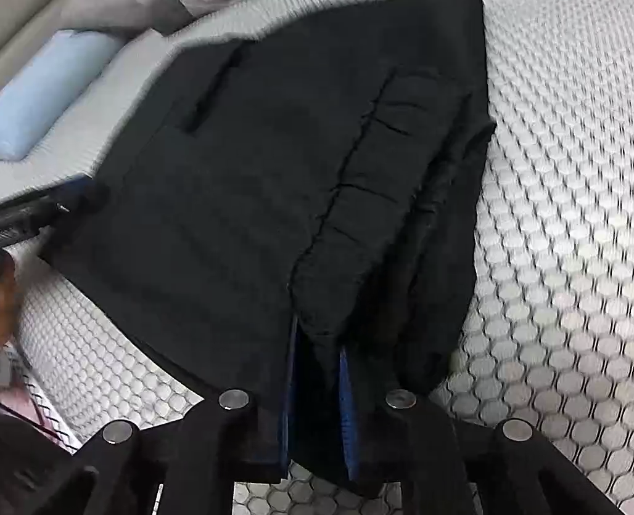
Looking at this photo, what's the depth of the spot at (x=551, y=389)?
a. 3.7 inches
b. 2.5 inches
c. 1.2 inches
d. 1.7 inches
a
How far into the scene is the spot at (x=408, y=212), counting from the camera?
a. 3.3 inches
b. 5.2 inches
b
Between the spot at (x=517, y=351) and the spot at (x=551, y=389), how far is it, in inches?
0.7 inches
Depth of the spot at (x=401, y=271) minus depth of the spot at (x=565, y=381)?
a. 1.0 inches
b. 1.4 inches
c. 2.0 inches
b
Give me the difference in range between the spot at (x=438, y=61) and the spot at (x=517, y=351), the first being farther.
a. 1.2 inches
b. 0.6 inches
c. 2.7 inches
c
